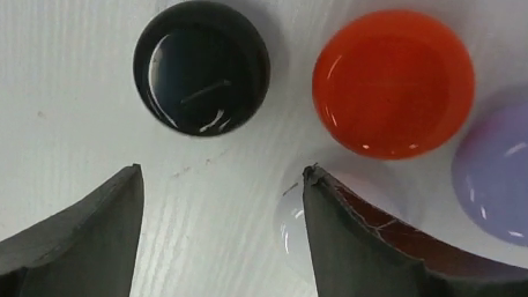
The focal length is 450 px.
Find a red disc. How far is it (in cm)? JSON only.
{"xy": [394, 76], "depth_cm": 13.6}
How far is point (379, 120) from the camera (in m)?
0.14
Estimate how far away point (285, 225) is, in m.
0.19
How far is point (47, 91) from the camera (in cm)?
20.5
